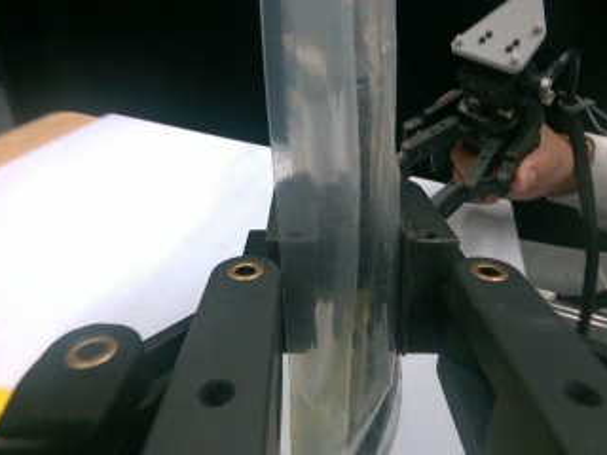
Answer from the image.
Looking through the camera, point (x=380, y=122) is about 7.7 cm away.
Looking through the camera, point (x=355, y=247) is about 7.9 cm away.
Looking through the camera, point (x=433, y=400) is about 24.6 cm away.
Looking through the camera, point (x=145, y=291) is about 29.8 cm away.
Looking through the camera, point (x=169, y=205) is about 38.7 cm away.
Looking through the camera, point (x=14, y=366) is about 24.1 cm away.
